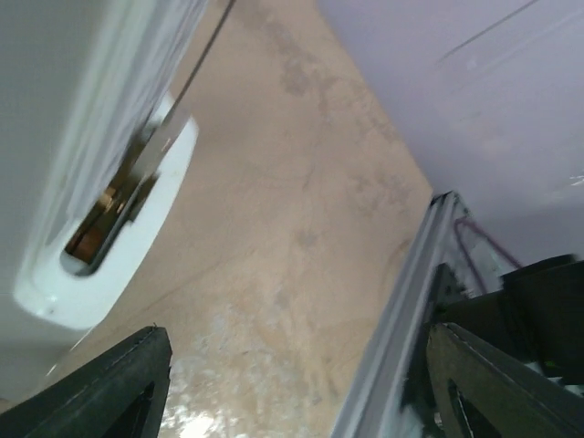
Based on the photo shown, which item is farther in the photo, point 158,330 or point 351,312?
point 351,312

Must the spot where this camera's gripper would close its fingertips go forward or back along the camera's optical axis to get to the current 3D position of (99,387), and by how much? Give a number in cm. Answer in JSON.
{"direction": "back", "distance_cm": 3.1}

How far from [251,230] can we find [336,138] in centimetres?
18.0

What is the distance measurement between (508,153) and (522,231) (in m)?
0.138

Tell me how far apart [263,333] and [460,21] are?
1.656 ft

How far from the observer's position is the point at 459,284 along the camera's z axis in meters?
0.417

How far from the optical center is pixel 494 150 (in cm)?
53.9

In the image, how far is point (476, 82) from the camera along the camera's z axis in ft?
1.658

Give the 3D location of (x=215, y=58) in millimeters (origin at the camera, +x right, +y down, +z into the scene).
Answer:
(-58, -121, 267)

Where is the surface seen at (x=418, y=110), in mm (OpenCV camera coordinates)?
(196, -171, 555)

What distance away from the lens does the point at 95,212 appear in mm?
86

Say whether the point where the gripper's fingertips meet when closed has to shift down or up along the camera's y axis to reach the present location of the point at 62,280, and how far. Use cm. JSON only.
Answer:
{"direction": "up", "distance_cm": 2.1}

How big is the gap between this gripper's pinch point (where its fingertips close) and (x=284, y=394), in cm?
10.8

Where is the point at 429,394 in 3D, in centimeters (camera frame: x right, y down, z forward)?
(10.4, 13.3, 26.9)

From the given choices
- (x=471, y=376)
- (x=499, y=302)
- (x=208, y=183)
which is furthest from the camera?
(x=499, y=302)

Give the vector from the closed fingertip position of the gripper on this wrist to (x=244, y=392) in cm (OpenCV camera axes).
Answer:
(-2.5, 4.9, 7.5)

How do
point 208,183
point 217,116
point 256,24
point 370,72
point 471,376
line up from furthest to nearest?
point 370,72
point 256,24
point 217,116
point 208,183
point 471,376

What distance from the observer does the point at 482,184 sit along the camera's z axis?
0.572m

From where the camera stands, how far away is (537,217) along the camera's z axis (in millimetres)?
562

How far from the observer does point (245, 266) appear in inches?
7.99

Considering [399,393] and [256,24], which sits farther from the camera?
[256,24]

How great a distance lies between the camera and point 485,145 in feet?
1.772

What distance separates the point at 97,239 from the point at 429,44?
55.2cm

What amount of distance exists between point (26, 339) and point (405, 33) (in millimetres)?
574

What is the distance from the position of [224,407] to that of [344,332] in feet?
0.351

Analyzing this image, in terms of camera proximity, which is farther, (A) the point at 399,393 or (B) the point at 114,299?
(A) the point at 399,393

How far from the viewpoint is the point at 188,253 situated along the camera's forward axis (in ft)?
0.589
